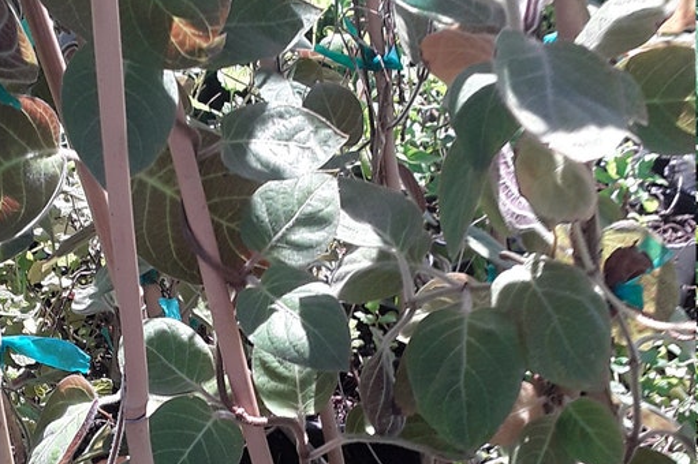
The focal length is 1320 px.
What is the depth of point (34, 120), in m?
0.554
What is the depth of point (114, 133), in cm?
45.9
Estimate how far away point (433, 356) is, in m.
0.568
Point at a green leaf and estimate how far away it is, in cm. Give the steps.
Pixel: (471, 148)
Edge pixels: (451, 253), (486, 63)
Size in the image = √((486 - 451)² + (253 - 63)²) = 193 px
Real size ≈ 7.4 cm
Distance = focal length × real size / size in the image = 1320 × 7.4 / 193 = 50.6 cm
